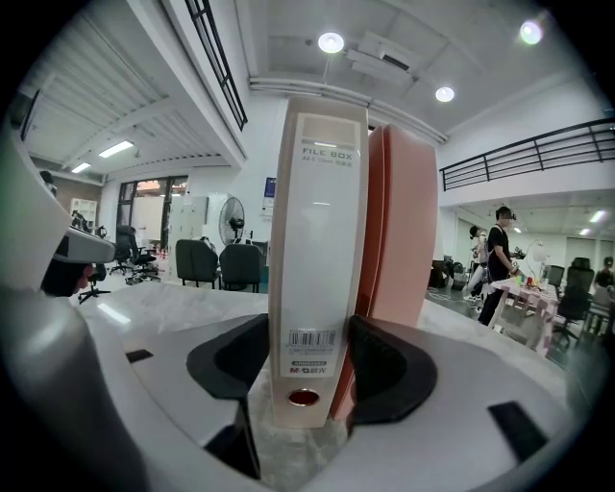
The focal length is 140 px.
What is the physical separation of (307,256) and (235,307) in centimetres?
39.3

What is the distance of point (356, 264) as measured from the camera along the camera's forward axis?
8.3 centimetres

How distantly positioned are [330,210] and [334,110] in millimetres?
72

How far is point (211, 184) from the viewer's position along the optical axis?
2801 mm

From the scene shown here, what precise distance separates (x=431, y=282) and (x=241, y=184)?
16.800 ft

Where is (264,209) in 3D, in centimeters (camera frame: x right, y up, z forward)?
(-99.0, 73.6, 303.2)

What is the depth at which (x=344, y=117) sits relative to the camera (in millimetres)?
77

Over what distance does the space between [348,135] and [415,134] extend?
5.786m

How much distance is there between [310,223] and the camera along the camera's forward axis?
0.079 metres

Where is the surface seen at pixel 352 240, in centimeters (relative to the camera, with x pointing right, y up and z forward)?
(2.4, 0.2, 8.2)

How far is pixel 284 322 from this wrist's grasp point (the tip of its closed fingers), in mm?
29

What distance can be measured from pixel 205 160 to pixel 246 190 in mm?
1318

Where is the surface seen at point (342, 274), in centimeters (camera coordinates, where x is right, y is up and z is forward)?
(1.9, -1.8, 8.2)

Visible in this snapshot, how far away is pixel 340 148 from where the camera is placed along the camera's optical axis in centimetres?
7.8

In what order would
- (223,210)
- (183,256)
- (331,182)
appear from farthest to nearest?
(223,210)
(183,256)
(331,182)

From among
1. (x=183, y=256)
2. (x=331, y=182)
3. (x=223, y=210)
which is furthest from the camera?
(x=223, y=210)

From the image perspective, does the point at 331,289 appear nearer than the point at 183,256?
Yes

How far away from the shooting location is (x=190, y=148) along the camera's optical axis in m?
2.239

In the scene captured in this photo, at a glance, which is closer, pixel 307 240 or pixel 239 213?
pixel 307 240

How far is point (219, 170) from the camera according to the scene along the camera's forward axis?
281.0 centimetres

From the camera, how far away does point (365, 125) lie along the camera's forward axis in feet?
0.259

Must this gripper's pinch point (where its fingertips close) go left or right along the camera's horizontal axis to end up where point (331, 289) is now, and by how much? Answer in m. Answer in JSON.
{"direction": "right", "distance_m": 0.019}

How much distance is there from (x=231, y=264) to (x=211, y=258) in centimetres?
20.3

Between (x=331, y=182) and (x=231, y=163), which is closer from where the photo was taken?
(x=331, y=182)

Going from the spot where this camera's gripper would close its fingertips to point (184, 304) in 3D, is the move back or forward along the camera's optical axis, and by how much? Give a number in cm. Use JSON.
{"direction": "forward", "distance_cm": 20.9}

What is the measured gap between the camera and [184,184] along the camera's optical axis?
290.3cm

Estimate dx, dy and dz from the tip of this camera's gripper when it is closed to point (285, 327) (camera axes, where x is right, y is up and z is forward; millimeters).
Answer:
(-8, 3, -27)
